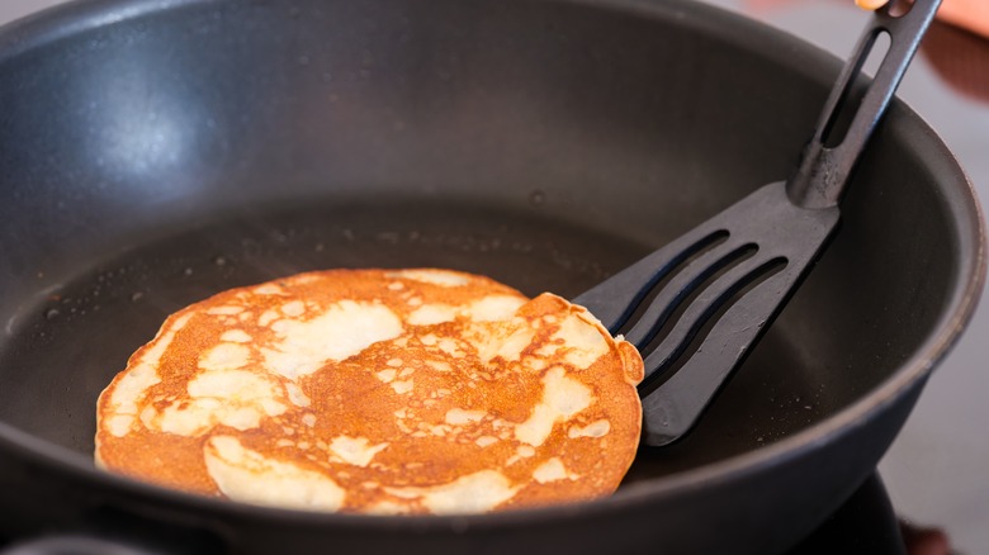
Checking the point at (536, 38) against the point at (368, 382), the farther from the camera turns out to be the point at (536, 38).
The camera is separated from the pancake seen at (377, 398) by 17.7 in.
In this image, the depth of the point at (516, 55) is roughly 22.0 in.
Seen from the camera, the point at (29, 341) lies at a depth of 19.1 in.
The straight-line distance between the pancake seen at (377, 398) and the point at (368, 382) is 0.3 in.
